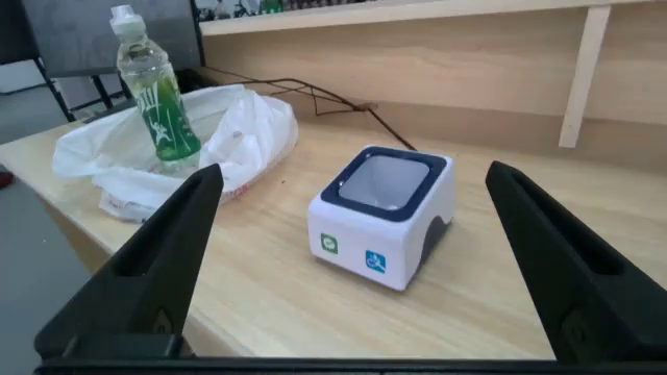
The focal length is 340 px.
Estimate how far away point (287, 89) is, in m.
0.79
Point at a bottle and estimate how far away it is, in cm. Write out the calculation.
Position in the image: (144, 67)
Endpoints: (134, 96), (175, 81)
Apparent size = sqrt((175 - 134)**2 + (96 - 81)**2) = 44 px
Actual size ~ 6.1 cm
Depth = focal length * actual size / apparent size = 340 * 6.1 / 44 = 47.1 cm
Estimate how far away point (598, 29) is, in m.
0.35
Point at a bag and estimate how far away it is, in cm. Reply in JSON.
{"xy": [242, 121], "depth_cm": 51.1}
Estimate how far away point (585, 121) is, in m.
0.46
